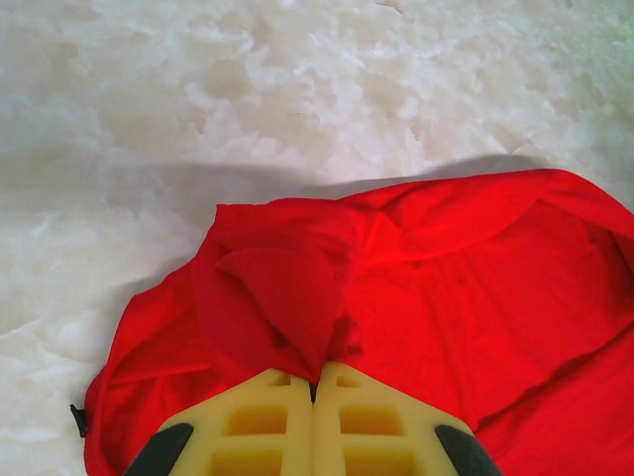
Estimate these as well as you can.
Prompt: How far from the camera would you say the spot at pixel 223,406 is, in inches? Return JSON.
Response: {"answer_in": 2.8}

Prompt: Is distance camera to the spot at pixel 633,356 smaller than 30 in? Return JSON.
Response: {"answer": true}

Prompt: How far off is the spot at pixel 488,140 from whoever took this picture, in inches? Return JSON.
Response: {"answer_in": 13.8}

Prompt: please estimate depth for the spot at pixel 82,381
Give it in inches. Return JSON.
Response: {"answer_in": 8.9}

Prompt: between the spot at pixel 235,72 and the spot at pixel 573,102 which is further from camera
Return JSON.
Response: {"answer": "spot at pixel 573,102"}

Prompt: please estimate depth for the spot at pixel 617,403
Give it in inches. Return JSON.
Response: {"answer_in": 12.4}

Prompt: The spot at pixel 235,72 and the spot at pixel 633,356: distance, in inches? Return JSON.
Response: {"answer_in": 15.8}

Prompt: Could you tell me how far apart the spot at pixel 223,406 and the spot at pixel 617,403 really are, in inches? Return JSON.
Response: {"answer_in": 14.7}

